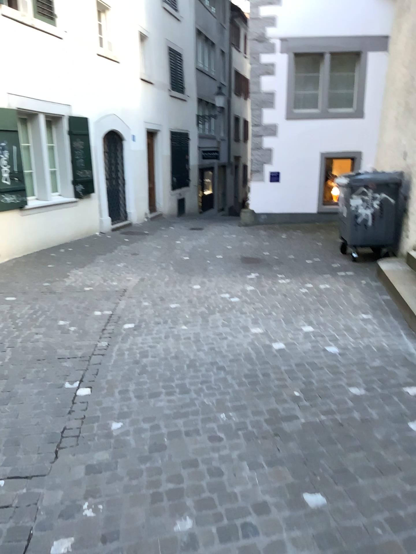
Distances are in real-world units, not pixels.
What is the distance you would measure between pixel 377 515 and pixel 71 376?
8.02 ft

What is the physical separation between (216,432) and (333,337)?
1771mm

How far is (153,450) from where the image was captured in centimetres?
252

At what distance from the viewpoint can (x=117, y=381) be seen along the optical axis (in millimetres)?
3484

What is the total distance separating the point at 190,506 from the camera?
2.03m

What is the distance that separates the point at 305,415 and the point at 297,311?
85.0 inches

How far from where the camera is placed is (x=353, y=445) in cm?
240

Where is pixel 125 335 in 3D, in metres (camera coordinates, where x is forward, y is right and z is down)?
(4.49, -0.79, 0.63)

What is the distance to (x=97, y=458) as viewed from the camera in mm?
2469

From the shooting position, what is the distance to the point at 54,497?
2154 millimetres

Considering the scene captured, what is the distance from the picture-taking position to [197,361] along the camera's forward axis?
3.76m

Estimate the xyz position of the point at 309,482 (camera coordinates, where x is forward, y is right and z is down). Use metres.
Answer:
(2.12, 0.47, 0.97)

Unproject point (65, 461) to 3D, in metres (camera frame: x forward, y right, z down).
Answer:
(2.46, -0.76, 1.01)

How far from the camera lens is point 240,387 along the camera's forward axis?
3.22 m

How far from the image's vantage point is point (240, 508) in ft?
6.54

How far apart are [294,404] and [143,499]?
3.85 ft

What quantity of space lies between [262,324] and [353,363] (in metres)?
1.21
